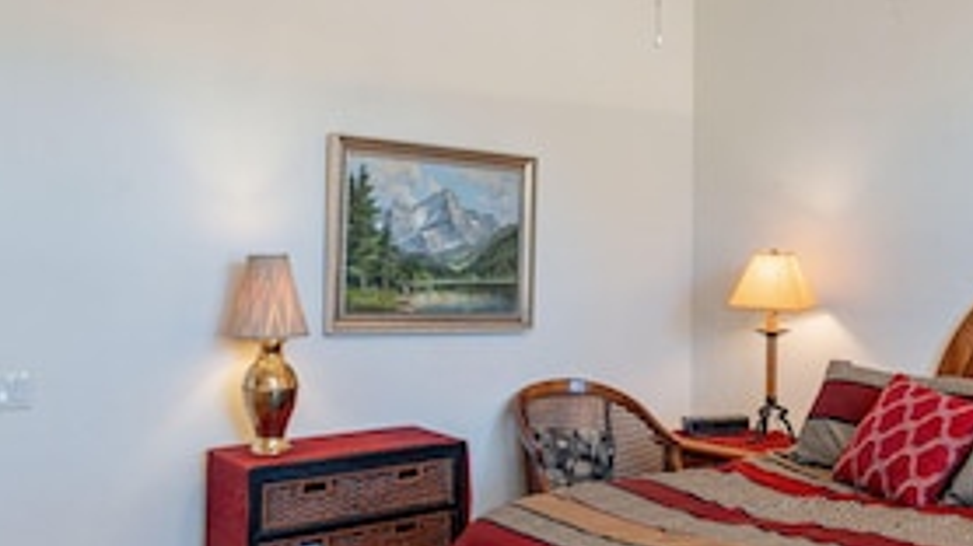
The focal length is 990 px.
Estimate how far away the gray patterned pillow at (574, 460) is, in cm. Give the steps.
Edges: (535, 457), (615, 457)
Actual size: about 31.9 cm
Size in the image = 615 - 535 = 80 px
Depth = focal length * actual size / size in the image = 990 * 31.9 / 80 = 394.8 cm
